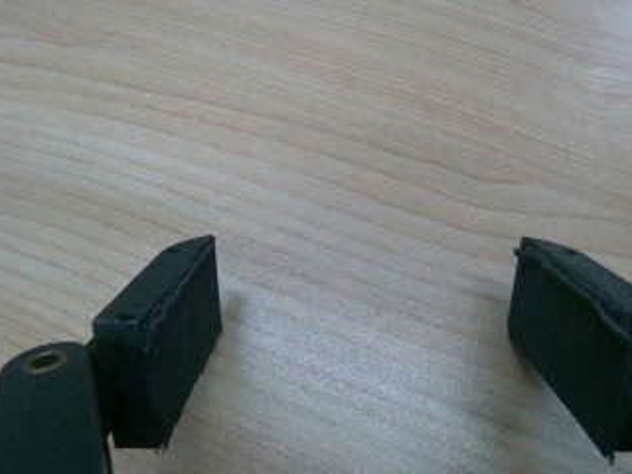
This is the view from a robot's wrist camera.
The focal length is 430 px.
direct distance the table at (x=354, y=119)–the surface at (x=147, y=392) - 10 centimeters.
deeper object, the surface at (x=603, y=320) vs the surface at (x=212, y=397) - The surface at (x=212, y=397).
deeper object, the surface at (x=30, y=234) vs the surface at (x=147, y=392) - The surface at (x=30, y=234).
